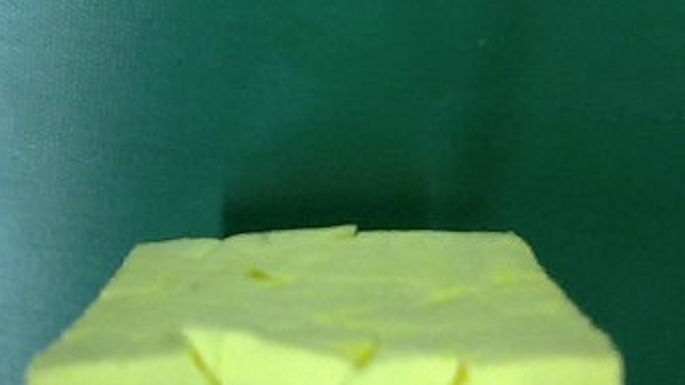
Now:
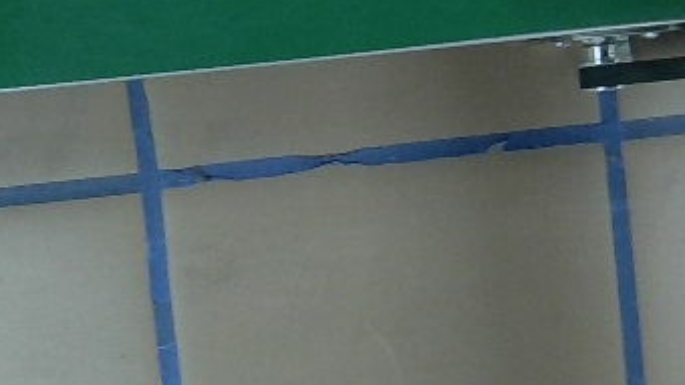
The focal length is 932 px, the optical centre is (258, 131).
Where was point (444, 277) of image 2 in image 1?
out of view
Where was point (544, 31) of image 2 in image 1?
out of view
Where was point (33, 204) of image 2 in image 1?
out of view
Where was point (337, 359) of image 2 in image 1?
out of view
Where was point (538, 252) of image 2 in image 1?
out of view
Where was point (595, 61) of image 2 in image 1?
out of view
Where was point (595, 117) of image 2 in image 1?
out of view
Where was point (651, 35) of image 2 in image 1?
out of view
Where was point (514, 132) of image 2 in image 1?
out of view
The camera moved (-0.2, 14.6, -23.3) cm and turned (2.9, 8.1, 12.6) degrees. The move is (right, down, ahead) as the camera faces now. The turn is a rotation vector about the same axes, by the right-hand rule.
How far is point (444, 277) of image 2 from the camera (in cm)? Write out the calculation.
Same point in image 1: out of view, so can't triangulate
Estimated depth ≈ 48.3 cm
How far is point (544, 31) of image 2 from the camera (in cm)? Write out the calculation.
Same point in image 1: out of view, so can't triangulate
Estimated depth ≈ 40.4 cm
